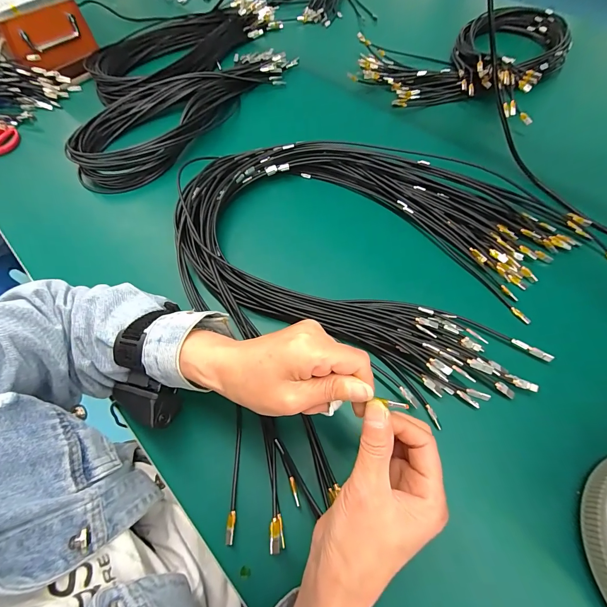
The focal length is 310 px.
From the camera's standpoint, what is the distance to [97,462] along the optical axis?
0.246 meters

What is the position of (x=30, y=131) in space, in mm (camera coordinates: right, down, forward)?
(-530, -335, 601)

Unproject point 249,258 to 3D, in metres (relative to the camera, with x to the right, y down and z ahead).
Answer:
(-0.081, -0.069, 0.460)

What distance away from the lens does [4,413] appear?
201mm

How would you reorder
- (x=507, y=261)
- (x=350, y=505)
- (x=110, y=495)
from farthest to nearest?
(x=507, y=261) > (x=110, y=495) > (x=350, y=505)

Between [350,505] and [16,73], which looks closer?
[350,505]

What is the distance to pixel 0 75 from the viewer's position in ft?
2.073

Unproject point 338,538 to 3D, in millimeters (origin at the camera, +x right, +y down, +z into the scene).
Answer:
(20, 135, 178)

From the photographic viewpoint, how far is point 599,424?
300mm

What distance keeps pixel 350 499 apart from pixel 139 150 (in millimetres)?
546

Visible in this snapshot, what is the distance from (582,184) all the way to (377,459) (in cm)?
57.8

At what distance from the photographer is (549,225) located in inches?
16.10

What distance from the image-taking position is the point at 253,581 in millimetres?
261

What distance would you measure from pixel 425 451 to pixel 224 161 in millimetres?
466

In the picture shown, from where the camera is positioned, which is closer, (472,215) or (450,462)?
(450,462)

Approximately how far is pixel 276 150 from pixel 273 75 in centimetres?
28.5

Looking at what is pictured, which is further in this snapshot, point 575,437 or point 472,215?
point 472,215

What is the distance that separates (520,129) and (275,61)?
48.6 centimetres

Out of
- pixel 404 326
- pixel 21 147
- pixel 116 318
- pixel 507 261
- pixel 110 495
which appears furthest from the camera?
pixel 21 147

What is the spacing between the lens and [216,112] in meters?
0.555

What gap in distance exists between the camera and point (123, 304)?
294 millimetres

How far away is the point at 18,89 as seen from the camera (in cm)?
64.1

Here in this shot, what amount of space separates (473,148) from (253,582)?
2.153ft
